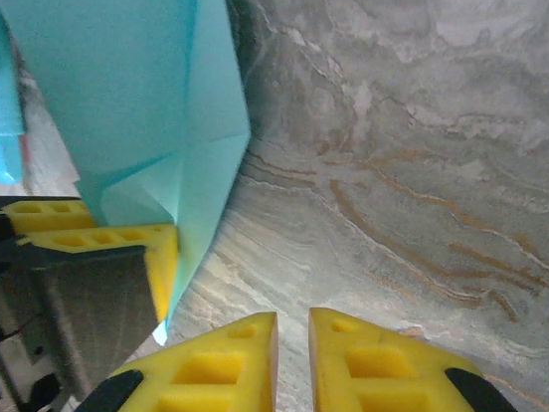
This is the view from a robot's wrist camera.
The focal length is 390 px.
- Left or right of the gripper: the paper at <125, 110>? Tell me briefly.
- It's left for the paper at <125, 110>.
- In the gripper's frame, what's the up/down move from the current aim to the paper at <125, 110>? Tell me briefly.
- Jog 3.4 cm up.
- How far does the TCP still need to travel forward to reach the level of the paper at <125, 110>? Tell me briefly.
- About 7.2 cm, forward only.
